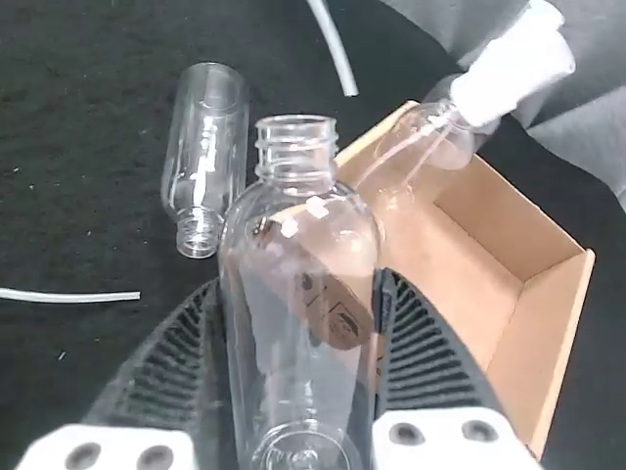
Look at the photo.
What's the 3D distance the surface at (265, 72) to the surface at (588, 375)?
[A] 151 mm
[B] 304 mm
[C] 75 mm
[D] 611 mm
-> [B]
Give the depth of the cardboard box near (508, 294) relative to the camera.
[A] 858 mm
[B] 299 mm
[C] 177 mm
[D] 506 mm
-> [B]
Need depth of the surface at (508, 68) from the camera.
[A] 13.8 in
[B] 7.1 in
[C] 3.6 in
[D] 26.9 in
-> [B]
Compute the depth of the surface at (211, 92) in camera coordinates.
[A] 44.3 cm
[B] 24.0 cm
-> [B]
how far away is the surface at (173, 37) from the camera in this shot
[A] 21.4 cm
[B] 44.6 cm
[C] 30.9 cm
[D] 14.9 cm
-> [C]
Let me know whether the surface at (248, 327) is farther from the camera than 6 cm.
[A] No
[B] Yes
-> [B]
